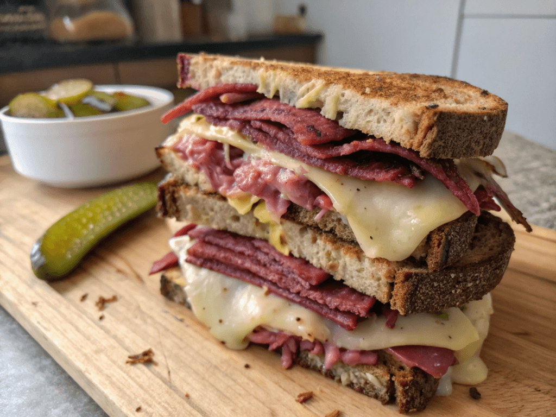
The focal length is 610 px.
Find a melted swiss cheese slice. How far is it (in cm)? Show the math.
Location: (358, 199)
Edges: (180, 125), (434, 228)
Apparent size = sqrt((434 - 180)^2 + (228 - 125)^2) = 274 px
Real size ≈ 8.7 cm
Distance from the camera = focal length * real size / apparent size = 610 * 8.7 / 274 = 19.4 cm
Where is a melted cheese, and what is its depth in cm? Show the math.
Location: (283, 316)
Edges: (188, 296), (481, 340)
Apparent size = sqrt((481 - 188)^2 + (340 - 296)^2) = 296 px
Real size ≈ 10.8 cm
Distance from the camera = focal length * real size / apparent size = 610 * 10.8 / 296 = 22.3 cm
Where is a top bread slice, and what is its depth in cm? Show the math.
Location: (371, 102)
Edges: (177, 60), (502, 129)
Apparent size = sqrt((502 - 177)^2 + (129 - 60)^2) = 332 px
Real size ≈ 10.8 cm
Distance from the camera = focal length * real size / apparent size = 610 * 10.8 / 332 = 19.8 cm
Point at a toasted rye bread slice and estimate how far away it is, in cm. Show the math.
Location: (352, 258)
Edges: (157, 208), (496, 283)
Apparent size = sqrt((496 - 157)^2 + (283 - 208)^2) = 347 px
Real size ≈ 12.0 cm
Distance from the camera = focal length * real size / apparent size = 610 * 12.0 / 347 = 21.1 cm
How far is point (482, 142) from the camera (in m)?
0.191
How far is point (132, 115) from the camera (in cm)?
32.9
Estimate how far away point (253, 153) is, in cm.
22.4
